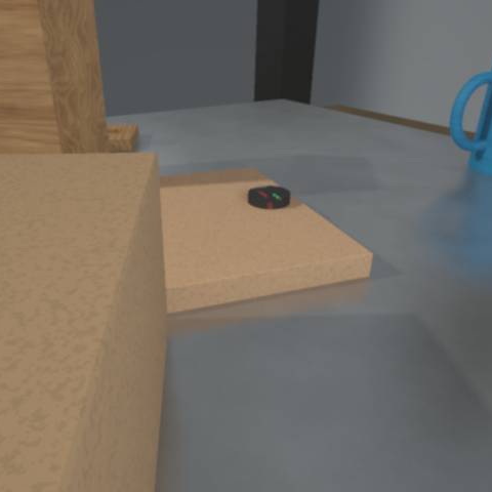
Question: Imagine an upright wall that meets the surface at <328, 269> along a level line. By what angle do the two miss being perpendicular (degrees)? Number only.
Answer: 90

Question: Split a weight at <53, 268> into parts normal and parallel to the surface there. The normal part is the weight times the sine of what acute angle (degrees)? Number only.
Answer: 90

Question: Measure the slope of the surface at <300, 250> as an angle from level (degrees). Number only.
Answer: 0

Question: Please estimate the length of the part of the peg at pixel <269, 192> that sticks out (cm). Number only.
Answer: 0.7

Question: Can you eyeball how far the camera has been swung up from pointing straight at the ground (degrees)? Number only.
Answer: 63

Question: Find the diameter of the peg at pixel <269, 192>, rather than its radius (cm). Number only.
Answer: 2.9

